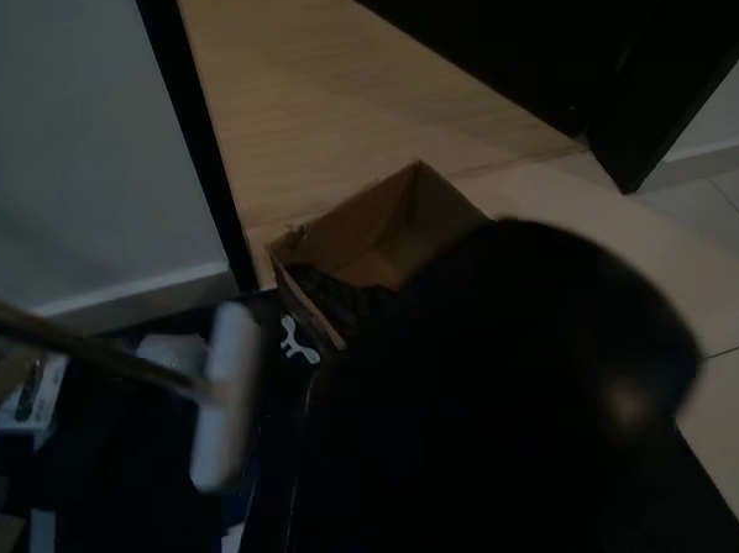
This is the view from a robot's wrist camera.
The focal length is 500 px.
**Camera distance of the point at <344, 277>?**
0.748 m

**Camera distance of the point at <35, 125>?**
0.424 m

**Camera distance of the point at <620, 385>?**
0.115 m

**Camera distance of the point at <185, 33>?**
0.411 m

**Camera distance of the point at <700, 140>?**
0.868 m

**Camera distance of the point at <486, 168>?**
0.935 m

